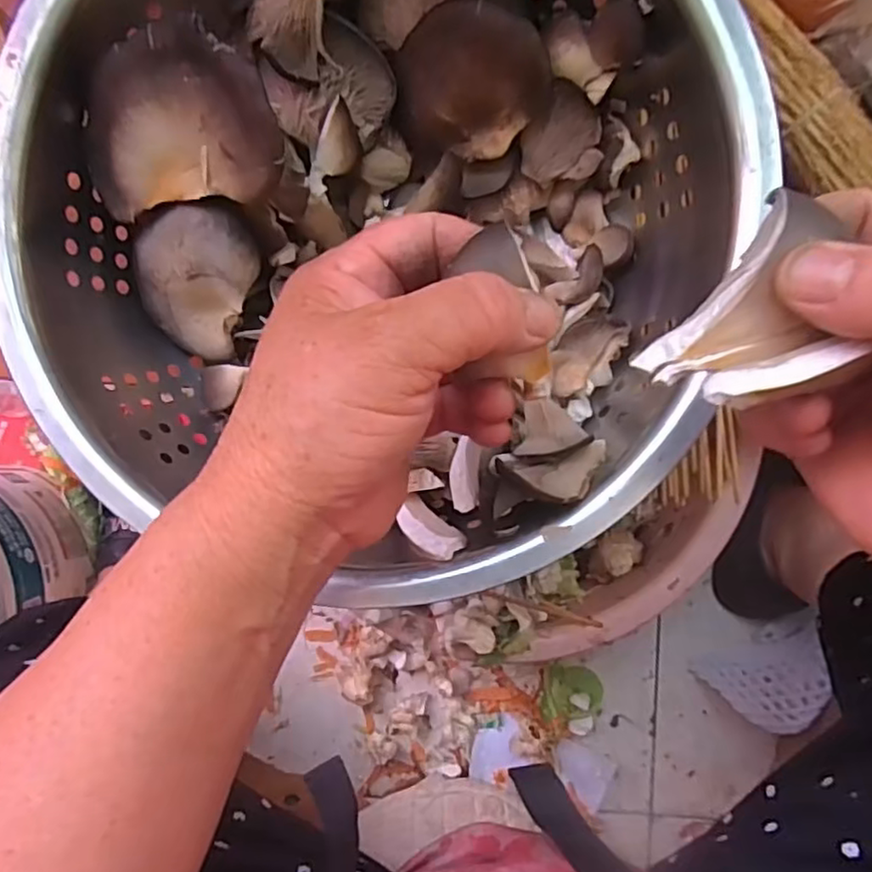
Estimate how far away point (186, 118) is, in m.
0.308
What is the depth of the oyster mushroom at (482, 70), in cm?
34.6
